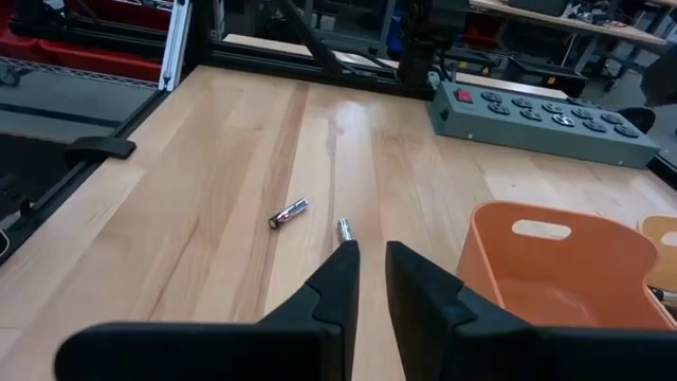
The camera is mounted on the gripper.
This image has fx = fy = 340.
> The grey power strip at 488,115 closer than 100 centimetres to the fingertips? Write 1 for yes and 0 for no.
1
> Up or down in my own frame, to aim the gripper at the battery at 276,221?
down
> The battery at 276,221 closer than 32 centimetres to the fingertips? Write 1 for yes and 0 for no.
1
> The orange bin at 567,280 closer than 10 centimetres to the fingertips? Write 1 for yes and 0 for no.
0
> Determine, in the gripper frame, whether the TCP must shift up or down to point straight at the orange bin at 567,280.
down
